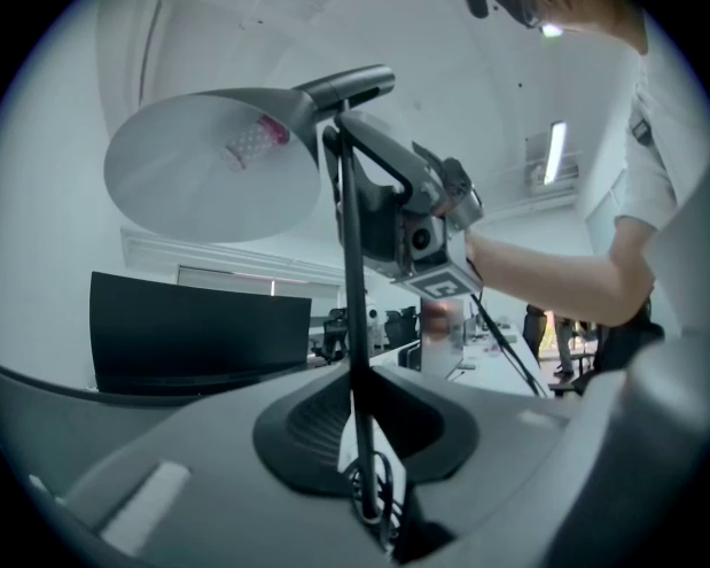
**I'd like the distance from the camera to the spot at pixel <239, 329>.**
0.42 meters

**Is the spot at pixel <290, 271> nearer than 1 meter to the camera or not?**
no

**For this image, is the spot at pixel <421, 275> less than 0.2 meters away from the camera?**
yes

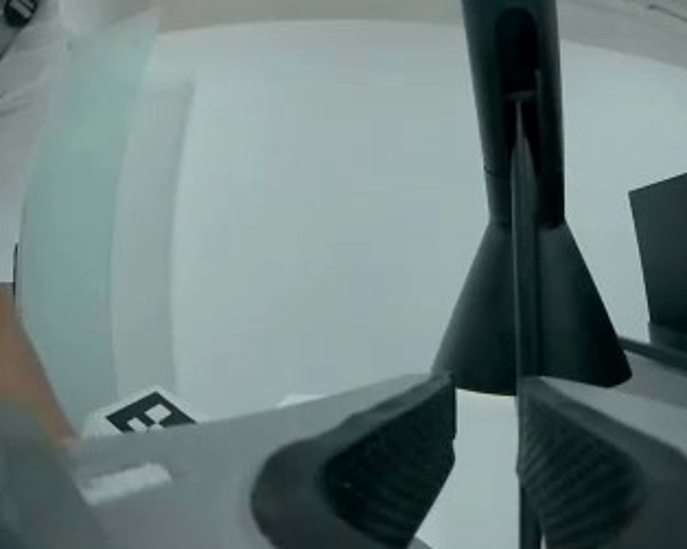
**I'd like the distance from the camera to the spot at pixel <646, 68>.**
1.26 meters

**Is the spot at pixel <219, 71> nearer than 1 meter to the camera or not?**
no

**For this image, is the spot at pixel <226, 14> less than 1 meter away from the camera?**
no

